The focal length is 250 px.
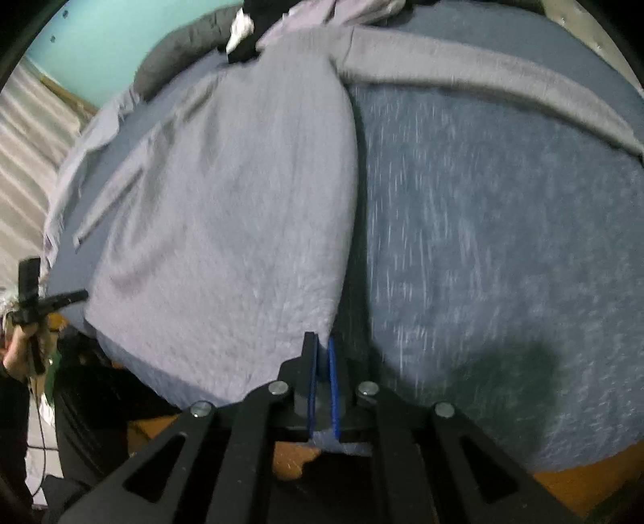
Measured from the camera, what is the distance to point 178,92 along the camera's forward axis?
553 mm

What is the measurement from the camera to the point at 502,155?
152mm

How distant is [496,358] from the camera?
110 millimetres

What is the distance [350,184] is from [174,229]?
0.723 ft

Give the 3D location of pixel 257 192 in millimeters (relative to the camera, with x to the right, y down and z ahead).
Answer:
(-62, -83, 227)

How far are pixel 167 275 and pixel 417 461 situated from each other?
280 mm

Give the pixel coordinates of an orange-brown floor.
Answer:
(564,479)

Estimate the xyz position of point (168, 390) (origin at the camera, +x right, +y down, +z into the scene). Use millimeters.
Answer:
(-150, 111, 191)

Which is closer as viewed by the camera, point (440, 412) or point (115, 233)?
point (440, 412)

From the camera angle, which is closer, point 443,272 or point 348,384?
point 348,384

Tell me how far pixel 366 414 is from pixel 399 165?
18.8cm

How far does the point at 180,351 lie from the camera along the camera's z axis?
193 mm

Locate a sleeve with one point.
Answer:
(483, 84)

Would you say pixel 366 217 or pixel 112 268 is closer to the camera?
pixel 366 217

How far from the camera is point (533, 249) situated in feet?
0.397

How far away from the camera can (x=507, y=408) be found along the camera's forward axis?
0.313 feet

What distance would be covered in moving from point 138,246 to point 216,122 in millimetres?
233

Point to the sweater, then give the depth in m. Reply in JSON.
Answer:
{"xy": [241, 201], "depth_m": 0.232}

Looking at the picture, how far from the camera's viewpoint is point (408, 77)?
8.31 inches

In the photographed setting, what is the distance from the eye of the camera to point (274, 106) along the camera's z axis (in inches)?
10.92
